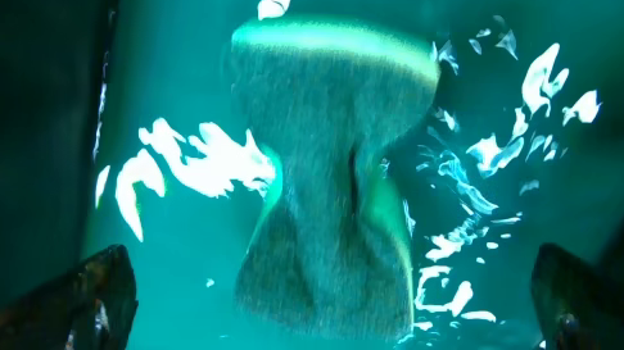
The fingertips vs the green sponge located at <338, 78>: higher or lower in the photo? In the photo, the fingertips appear lower than the green sponge located at <338, 78>.
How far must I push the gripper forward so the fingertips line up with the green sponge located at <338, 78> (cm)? The green sponge located at <338, 78>: 1.7 centimeters.
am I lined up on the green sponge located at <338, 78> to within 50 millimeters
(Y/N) Y.
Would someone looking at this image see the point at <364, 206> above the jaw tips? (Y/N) Y.
